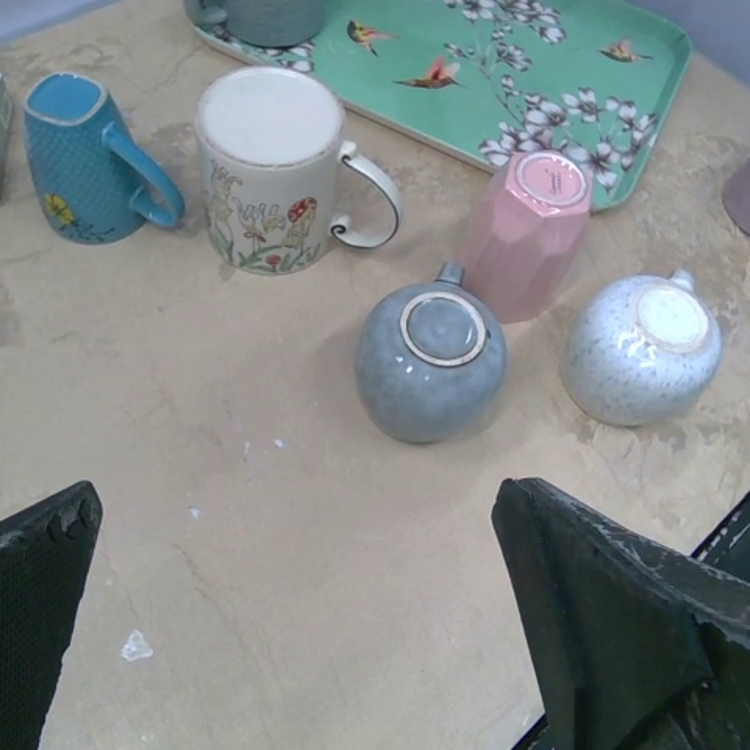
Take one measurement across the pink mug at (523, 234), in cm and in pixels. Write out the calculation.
True size: about 7.3 cm
Opposite edges: (475, 210), (572, 259)
Size in pixels = sqrt((572 - 475)^2 + (259 - 210)^2) = 109 px
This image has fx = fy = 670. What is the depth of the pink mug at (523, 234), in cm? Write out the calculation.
Depth = focal length * true size / size in pixels = 670 * 7.3 / 109 = 44.9 cm
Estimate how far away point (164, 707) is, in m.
0.372
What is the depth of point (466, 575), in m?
0.423
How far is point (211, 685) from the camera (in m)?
0.380
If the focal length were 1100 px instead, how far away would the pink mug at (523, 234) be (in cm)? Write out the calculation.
Depth = focal length * true size / size in pixels = 1100 * 7.3 / 109 = 73.7 cm
